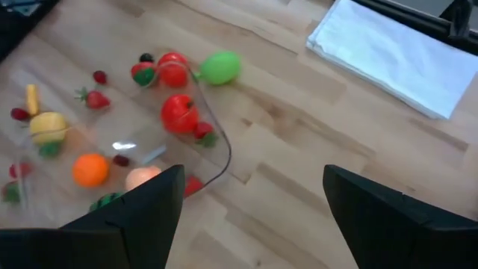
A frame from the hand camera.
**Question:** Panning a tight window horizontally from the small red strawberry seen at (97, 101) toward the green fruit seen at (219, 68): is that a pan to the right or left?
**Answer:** right

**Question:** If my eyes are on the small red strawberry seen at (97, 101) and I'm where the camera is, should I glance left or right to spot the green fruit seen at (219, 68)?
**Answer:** right

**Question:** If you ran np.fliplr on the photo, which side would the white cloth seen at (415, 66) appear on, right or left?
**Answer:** left

